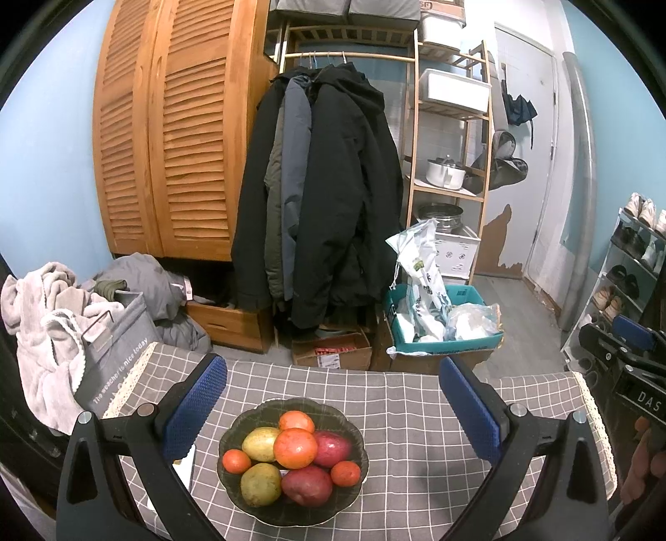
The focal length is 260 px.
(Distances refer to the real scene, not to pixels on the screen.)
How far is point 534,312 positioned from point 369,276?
4.692ft

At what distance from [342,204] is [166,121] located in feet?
2.12

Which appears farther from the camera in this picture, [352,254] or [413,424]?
[352,254]

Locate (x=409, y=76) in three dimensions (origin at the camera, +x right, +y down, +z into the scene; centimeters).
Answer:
(31.9, -83.7, 76.1)

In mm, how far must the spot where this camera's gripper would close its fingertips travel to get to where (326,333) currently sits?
882

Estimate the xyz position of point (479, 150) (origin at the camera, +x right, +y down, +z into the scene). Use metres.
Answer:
(0.684, -0.602, 0.920)

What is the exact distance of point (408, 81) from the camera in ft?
2.55

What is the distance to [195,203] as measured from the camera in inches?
28.17

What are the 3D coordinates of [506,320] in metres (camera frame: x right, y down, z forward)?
(1.065, 0.242, 1.278)

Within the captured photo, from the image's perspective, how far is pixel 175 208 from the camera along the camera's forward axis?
0.73 meters

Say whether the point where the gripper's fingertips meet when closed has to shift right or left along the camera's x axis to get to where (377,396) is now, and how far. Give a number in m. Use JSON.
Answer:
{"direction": "right", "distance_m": 0.092}

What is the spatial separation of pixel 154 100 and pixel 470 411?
1.01 meters

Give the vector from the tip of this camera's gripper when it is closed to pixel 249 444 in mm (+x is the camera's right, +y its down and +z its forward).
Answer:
(-130, 225, 199)

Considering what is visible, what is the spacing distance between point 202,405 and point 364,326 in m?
0.97

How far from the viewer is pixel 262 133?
0.60 metres

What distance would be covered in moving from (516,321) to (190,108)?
189.0 centimetres

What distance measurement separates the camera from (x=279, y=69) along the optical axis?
66.6 cm

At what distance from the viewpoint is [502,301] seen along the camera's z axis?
1445 millimetres

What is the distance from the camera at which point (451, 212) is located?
92.4 centimetres

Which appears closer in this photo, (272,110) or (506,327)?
(272,110)

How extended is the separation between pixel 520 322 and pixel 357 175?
1389 millimetres

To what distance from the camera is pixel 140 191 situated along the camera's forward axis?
27.27 inches

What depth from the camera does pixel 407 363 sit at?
67.6cm

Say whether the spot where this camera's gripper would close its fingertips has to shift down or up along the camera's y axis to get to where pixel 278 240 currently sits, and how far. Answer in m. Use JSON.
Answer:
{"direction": "up", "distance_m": 0.141}

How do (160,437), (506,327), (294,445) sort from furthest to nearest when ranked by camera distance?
(506,327), (294,445), (160,437)

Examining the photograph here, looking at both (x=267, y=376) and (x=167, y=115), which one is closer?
(x=267, y=376)

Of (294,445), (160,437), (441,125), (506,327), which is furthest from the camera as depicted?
(506,327)
